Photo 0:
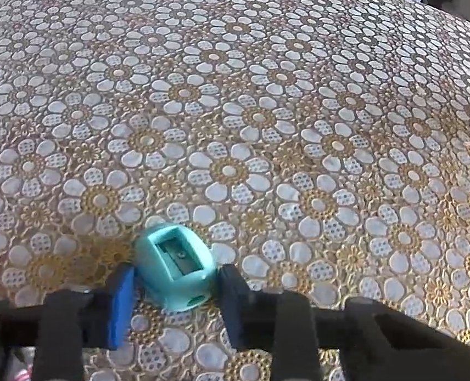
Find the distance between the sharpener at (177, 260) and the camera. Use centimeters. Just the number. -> 15.1
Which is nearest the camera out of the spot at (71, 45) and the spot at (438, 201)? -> spot at (438, 201)
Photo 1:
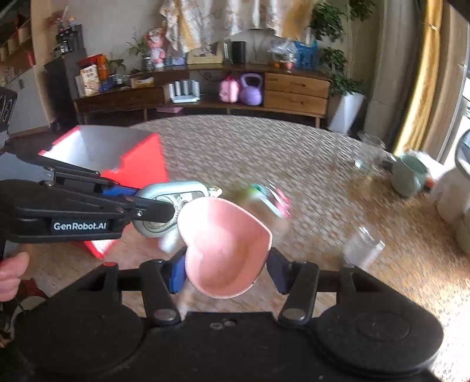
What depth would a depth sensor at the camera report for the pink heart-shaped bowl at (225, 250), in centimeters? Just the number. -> 14.2
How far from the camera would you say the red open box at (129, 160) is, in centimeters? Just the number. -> 30.6
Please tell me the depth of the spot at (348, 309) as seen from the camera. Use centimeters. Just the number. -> 5.4
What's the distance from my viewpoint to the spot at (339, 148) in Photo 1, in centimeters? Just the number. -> 52.7
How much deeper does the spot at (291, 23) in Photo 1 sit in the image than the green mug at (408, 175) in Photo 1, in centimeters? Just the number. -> 91.6
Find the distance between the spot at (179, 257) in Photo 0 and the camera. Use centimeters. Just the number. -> 15.1
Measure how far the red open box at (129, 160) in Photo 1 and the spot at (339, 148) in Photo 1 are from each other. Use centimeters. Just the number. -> 50.4
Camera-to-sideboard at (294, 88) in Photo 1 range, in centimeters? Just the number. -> 146.0
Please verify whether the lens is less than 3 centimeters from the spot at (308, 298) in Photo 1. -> No
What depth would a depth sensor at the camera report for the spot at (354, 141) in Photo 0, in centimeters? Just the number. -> 23.6
